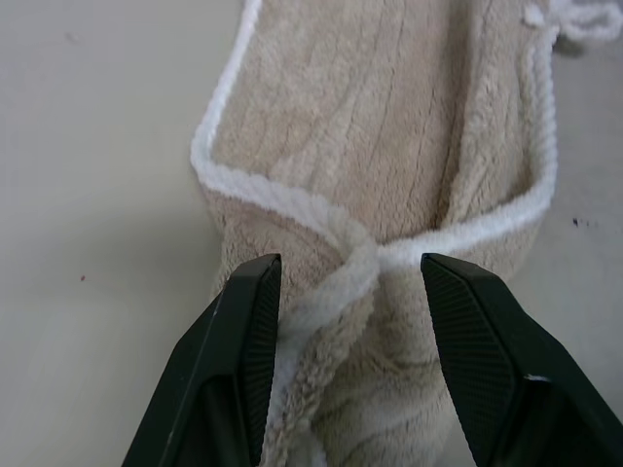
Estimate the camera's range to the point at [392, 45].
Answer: 18.5 cm
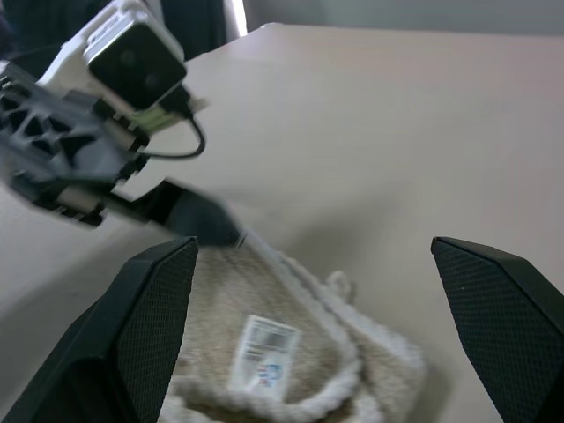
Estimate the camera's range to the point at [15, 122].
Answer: 15.9 cm
